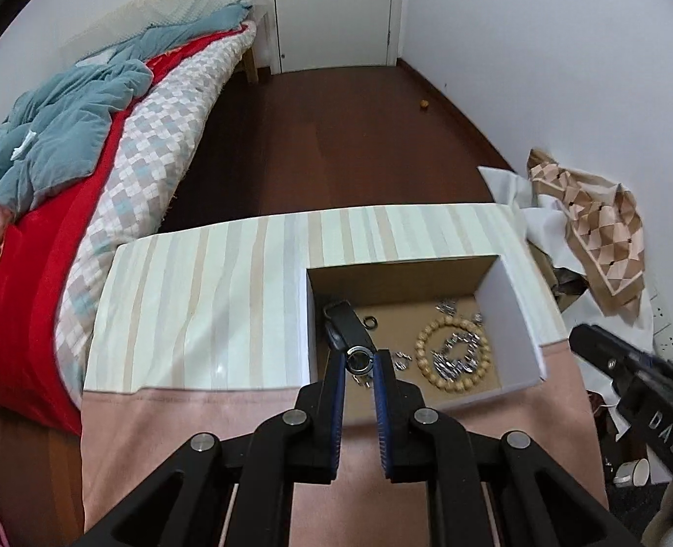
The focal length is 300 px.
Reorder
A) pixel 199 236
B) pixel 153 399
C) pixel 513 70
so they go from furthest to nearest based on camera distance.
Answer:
pixel 513 70, pixel 199 236, pixel 153 399

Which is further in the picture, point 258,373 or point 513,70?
point 513,70

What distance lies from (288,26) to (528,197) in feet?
6.19

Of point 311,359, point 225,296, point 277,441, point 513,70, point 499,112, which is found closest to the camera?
point 277,441

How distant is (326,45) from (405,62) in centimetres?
58.0

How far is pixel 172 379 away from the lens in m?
0.25

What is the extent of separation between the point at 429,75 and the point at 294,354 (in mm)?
1869

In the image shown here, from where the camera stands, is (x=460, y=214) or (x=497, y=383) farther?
(x=460, y=214)

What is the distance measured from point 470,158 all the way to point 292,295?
1.20 metres

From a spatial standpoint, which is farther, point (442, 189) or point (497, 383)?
point (442, 189)

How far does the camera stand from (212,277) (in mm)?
321

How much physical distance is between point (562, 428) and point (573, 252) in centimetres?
61.2

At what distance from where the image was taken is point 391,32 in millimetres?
1631

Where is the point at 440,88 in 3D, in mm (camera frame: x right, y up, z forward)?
(579, 1077, 1427)

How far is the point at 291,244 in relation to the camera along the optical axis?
1.113 ft

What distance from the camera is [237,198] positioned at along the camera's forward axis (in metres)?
1.04

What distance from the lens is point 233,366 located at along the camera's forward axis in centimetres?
26.4

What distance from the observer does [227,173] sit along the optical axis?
1.13 meters

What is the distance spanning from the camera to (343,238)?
0.34m

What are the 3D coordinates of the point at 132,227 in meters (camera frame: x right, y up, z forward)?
(-0.315, 0.071, 0.383)

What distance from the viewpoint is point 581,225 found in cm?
61.3

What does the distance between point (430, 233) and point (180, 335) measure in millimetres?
302

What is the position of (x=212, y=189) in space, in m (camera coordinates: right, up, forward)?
(-0.488, 0.326, 1.078)
